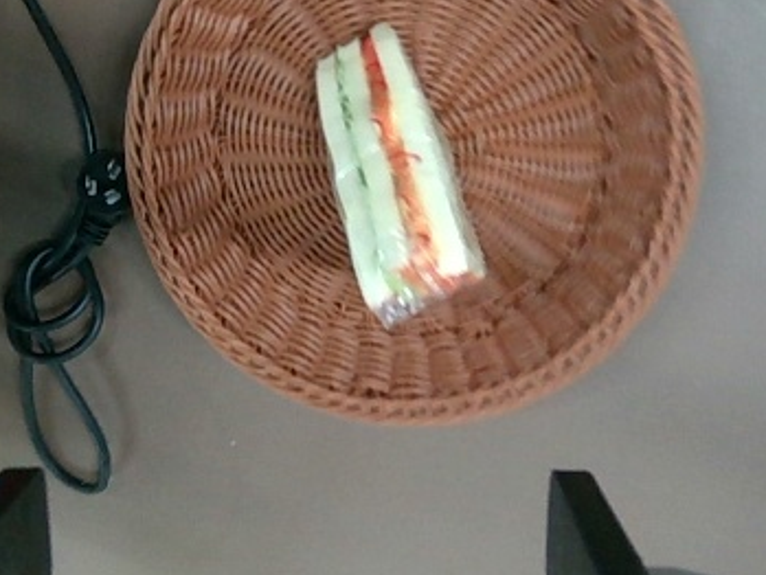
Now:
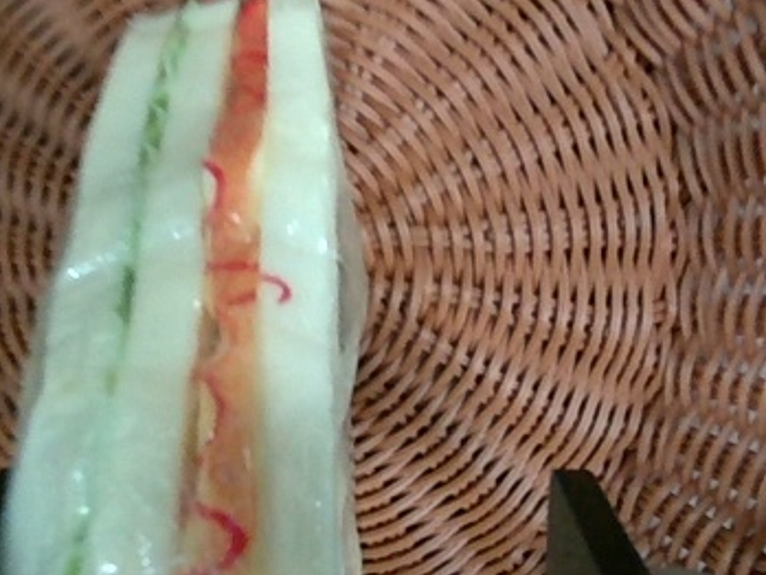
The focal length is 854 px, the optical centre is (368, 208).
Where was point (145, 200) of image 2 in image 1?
[355, 141]
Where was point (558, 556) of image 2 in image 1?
on the gripper
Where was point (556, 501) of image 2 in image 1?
on the gripper
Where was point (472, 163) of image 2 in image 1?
[484, 74]
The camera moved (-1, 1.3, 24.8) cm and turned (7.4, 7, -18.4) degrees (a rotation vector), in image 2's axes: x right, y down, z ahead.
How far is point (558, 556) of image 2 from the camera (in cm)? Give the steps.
Match in image 1: it moves with the camera, so can't triangulate
Estimated depth ~ 13.8 cm
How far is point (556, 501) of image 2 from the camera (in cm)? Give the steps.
Match in image 1: it moves with the camera, so can't triangulate
Estimated depth ~ 13.8 cm
